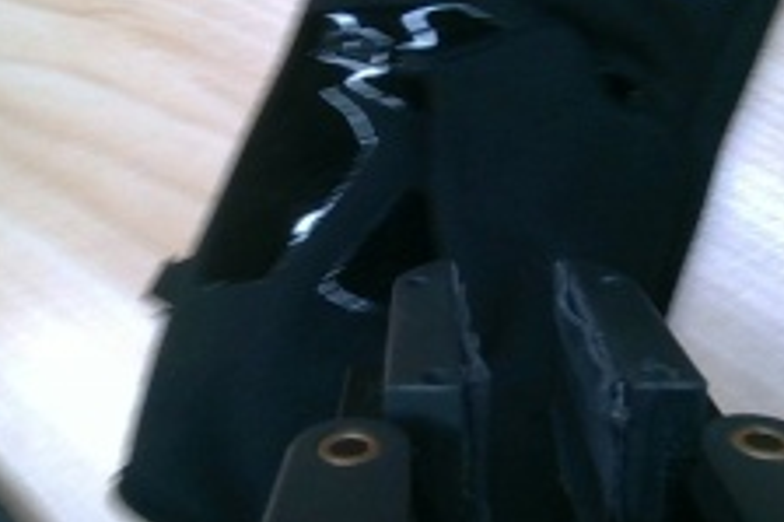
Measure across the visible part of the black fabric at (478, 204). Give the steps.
Physical size ≈ 9.4 cm
Endpoints: (261, 116), (673, 283)
Apparent size = √((673 - 261)² + (283 - 116)²) = 445 px
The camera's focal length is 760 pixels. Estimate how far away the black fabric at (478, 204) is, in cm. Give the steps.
Depth = focal length · physical size / apparent size = 760 · 9.4 / 445 = 16.1 cm
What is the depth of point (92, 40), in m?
0.195
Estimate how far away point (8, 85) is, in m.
0.196
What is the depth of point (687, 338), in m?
0.150
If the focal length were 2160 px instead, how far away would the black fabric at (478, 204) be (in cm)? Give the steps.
Depth = focal length · physical size / apparent size = 2160 · 9.4 / 445 = 45.6 cm
